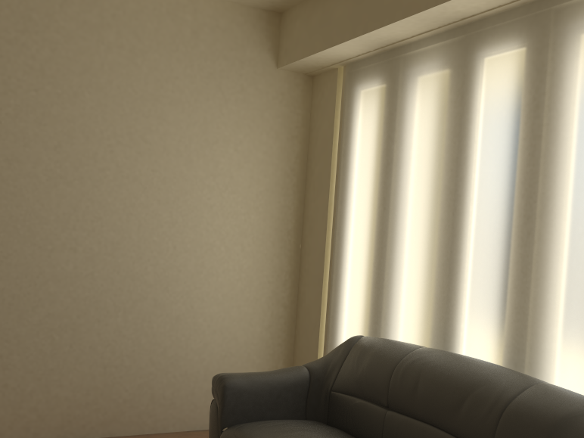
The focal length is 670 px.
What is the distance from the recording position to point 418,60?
391cm

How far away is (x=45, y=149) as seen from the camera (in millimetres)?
4124

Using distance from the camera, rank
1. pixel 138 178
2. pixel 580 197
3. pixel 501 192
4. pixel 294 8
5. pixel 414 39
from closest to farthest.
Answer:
pixel 580 197, pixel 501 192, pixel 414 39, pixel 138 178, pixel 294 8

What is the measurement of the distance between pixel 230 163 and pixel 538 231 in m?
2.31

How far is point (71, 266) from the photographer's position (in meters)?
4.21

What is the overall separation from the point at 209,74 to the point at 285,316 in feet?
5.99

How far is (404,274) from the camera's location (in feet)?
12.7

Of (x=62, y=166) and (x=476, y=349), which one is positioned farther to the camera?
(x=62, y=166)

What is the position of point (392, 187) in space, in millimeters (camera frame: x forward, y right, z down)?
(4033, 601, -189)

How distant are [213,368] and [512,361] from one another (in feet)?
7.37

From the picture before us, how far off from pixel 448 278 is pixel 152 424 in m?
2.28

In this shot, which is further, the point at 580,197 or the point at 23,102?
the point at 23,102

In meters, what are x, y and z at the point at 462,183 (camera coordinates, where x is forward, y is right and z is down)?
(3.52, 0.88, -0.18)

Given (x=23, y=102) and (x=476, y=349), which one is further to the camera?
(x=23, y=102)

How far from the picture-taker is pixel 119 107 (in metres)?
4.34

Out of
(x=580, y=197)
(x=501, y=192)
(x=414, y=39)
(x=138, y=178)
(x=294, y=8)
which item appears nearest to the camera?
(x=580, y=197)

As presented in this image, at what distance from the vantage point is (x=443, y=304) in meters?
3.57

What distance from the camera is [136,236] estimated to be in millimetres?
4407

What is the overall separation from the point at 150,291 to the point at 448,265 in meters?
2.01

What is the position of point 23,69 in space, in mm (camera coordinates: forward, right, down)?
(4055, -1641, -914)

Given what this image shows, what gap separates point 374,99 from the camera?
14.0 feet

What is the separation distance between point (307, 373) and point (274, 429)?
0.54m

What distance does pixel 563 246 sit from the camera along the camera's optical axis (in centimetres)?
294
